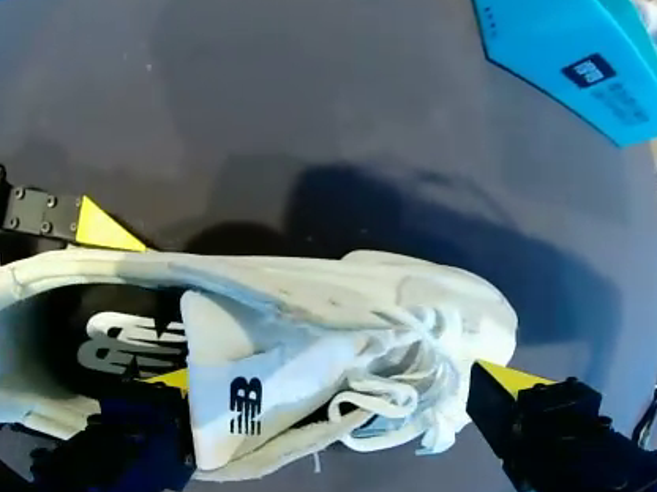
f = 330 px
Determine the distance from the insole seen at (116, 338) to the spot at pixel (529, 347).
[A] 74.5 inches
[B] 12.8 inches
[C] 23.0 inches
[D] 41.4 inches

[B]

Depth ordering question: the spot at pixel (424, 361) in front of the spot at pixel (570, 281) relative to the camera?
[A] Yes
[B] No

[A]

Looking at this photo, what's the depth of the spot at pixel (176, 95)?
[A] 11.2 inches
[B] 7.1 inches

[B]

